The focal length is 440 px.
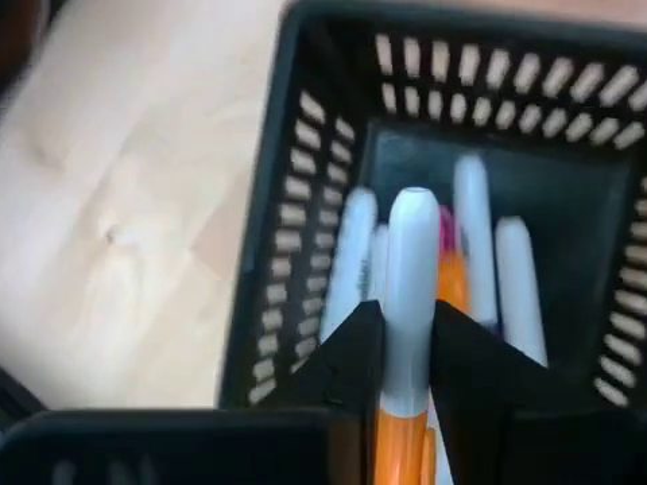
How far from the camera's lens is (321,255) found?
0.451 ft

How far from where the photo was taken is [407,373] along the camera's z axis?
0.089 meters

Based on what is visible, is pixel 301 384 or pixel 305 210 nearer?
pixel 301 384

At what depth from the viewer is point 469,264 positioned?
0.393 feet

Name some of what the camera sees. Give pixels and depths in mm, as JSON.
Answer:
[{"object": "orange marker", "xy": [407, 291], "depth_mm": 89}]

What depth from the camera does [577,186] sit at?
0.434 feet

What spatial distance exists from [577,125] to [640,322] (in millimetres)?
60

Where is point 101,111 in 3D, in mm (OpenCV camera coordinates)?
(-84, -50, 176)

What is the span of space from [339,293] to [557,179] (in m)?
0.079

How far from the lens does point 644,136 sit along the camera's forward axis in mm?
114

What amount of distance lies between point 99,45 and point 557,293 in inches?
7.47

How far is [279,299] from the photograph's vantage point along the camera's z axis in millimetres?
119

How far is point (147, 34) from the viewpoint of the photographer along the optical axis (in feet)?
0.557

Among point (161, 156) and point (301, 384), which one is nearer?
point (301, 384)

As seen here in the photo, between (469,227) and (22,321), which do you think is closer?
(469,227)

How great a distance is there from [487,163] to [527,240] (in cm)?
3.0

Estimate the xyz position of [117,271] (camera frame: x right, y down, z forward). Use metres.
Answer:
(-0.079, 0.011, 0.176)

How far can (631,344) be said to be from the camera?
12.0 centimetres
